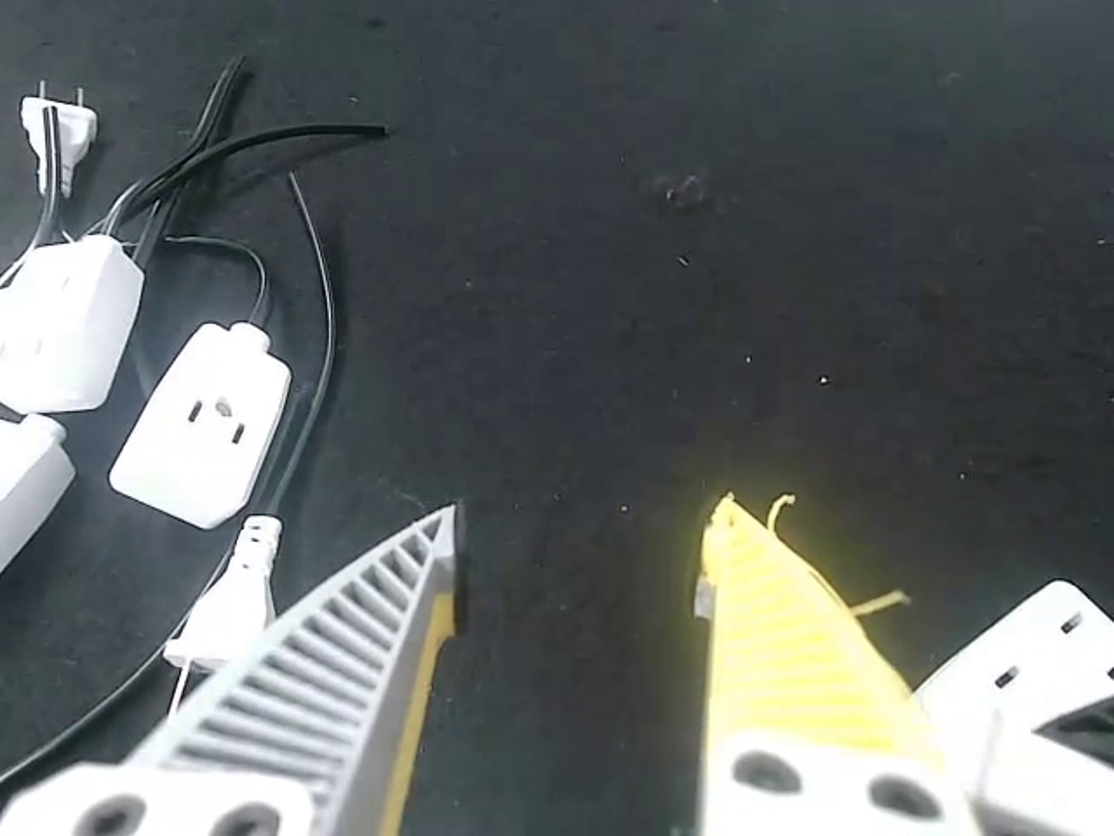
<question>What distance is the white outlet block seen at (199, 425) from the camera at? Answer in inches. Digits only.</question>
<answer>7.9</answer>
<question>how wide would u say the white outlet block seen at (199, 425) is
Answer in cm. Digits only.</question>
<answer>3.2</answer>
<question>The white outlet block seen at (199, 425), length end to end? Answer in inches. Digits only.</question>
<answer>2.3</answer>
